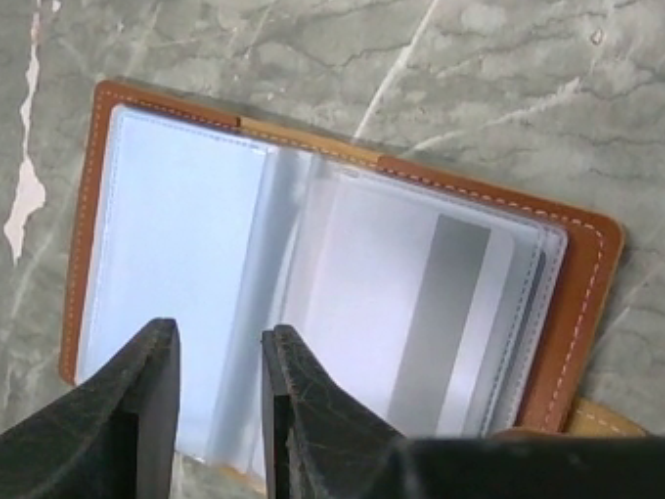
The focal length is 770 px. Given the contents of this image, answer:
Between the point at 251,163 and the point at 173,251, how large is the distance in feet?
0.118

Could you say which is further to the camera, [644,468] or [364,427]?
[364,427]

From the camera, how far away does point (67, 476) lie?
0.072 m

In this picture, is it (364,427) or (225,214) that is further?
(225,214)

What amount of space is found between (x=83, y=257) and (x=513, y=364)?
13.9 cm

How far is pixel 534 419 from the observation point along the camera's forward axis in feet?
0.580

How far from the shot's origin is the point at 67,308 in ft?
0.824

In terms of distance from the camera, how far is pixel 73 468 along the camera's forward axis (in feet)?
0.250

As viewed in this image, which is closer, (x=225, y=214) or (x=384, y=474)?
(x=384, y=474)

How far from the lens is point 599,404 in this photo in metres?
0.178

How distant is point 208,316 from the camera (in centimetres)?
21.4

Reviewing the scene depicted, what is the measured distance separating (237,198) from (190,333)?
0.139 feet

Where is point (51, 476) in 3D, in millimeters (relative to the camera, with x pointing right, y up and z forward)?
(-28, -22, 73)

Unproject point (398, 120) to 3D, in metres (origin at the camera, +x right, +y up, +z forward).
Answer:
(0.016, 0.032, 0.193)

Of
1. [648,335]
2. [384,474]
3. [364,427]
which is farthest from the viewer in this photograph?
[648,335]

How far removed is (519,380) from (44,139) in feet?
0.570

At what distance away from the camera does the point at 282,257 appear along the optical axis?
0.203 metres

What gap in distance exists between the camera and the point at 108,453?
0.274ft

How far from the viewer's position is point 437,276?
0.599 feet

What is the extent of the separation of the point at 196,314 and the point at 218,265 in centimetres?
1.6

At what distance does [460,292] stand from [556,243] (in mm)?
24

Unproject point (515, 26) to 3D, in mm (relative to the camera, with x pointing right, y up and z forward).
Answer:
(41, 50, 177)

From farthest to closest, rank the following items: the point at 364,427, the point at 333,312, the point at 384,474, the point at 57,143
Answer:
the point at 57,143, the point at 333,312, the point at 364,427, the point at 384,474
